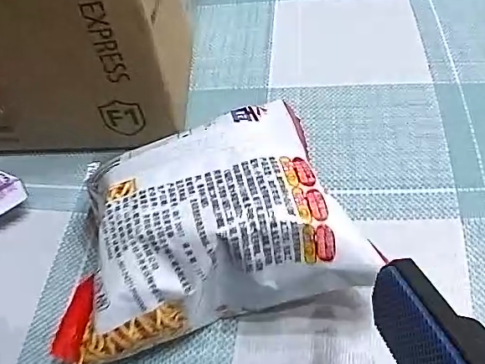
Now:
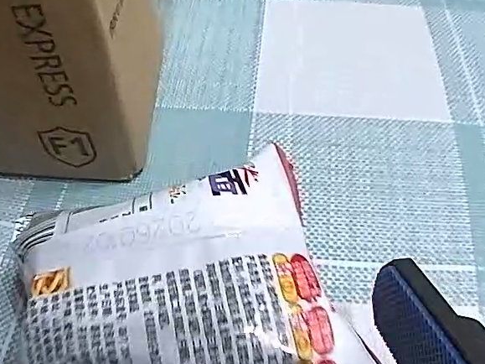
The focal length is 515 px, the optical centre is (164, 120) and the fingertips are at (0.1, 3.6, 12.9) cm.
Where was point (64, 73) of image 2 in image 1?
[119, 54]
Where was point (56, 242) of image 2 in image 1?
[123, 165]
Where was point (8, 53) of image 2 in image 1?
[75, 42]
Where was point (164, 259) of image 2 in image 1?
[203, 164]
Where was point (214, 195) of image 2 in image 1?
[235, 122]
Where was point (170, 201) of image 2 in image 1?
[204, 129]
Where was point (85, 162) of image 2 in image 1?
[136, 130]
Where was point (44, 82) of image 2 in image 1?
[104, 63]
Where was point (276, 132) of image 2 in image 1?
[287, 100]
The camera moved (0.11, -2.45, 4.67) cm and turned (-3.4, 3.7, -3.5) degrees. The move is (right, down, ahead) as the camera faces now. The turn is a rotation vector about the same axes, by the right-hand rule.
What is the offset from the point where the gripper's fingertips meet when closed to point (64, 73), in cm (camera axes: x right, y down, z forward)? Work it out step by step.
In image 1: (119, 54)
Lens distortion: small
With the camera's turn undone = (119, 54) rotated by (3.4, -3.7, 3.5) degrees = (90, 18)
Disparity in y = 18 - 73 = -55 px
Pixels from centre = 18 - 120 = -102 px
Depth = (focal length × move down - pixels from centre × move ahead) / disparity = (515 × (-2.45) - (-102) × 4.67) / (-55) = (-1261.75 - (-476.34)) / (-55) = -785.41 / (-55) = 14.3 cm
Right of the camera = (x - centre x) × depth / focal length = (64 - 164) × 14.3 / 515 = -2.8 cm
Down from the camera = (y - centre y) × depth / focal length = (73 - 120) × 14.3 / 515 = -1.3 cm
Offset = (right, down, depth) - fingertips = (-2.8, -1.3, 14.3) - (0.1, 3.6, 12.9) = (-2.9, -4.9, 1.4) cm
Is that point where the fingertips would close? no
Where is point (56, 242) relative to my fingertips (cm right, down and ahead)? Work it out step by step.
In image 1: (123, 165)
Lens distortion: small
With the camera's turn undone = (123, 165) rotated by (3.4, -3.7, 3.5) degrees = (88, 131)
Disparity in y = 131 - 242 = -111 px
Pixels from centre = 131 - 120 = 11 px
Depth = (focal length × move down - pixels from centre × move ahead) / disparity = (515 × (-2.45) - 11 × 4.67) / (-111) = (-1261.75 - 51.37) / (-111) = -1313.12 / (-111) = 11.8 cm
Right of the camera ≈ -2.6 cm
Down from the camera ≈ 2.9 cm
Offset = (right, down, depth) - fingertips = (-2.6, 2.9, 11.8) - (0.1, 3.6, 12.9) = (-2.7, -0.7, -1.1) cm
Is that point where the fingertips would close? maybe
